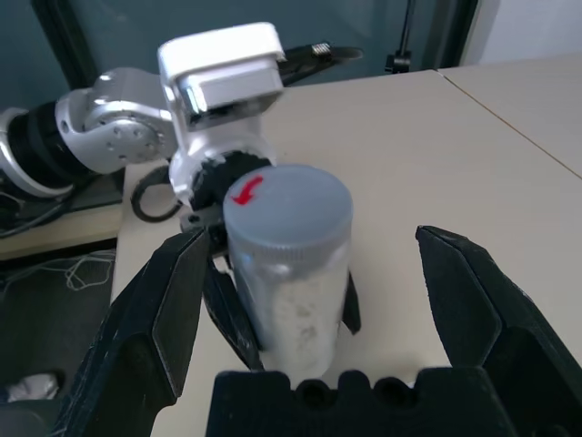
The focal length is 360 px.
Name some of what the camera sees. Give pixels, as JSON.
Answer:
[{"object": "cap", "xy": [285, 205]}]

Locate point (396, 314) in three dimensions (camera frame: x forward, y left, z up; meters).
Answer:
(0.316, -0.100, -0.086)

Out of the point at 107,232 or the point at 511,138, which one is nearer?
the point at 511,138

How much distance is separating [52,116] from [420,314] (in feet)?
1.130

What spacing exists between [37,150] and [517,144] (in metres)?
0.601

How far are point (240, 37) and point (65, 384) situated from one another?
3.406 ft

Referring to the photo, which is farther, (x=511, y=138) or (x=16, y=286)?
(x=16, y=286)

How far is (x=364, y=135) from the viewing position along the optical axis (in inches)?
22.22

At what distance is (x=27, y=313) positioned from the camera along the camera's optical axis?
106.2 centimetres

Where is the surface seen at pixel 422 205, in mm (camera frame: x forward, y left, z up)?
(427, -166, 16)

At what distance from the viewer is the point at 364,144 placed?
1.777ft

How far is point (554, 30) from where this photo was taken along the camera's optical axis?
143.0 cm

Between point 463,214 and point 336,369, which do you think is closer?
point 336,369

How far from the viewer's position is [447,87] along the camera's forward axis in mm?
700

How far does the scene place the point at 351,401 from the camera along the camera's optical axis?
0.189 ft

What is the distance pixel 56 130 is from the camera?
0.273 meters

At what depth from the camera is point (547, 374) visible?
0.067 metres

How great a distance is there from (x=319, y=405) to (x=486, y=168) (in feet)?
1.666
